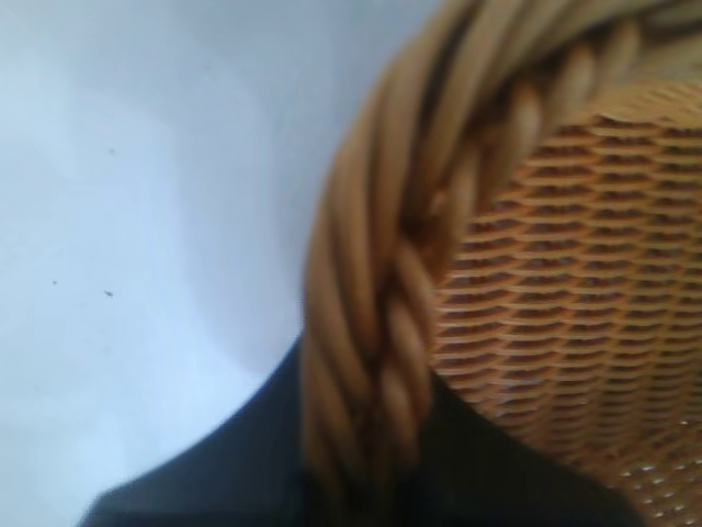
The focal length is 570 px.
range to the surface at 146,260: 16.4cm
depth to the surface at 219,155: 15.6cm
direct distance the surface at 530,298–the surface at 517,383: 3.0cm
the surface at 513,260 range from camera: 16.2cm
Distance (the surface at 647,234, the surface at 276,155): 11.3cm
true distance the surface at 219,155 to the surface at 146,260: 3.8cm
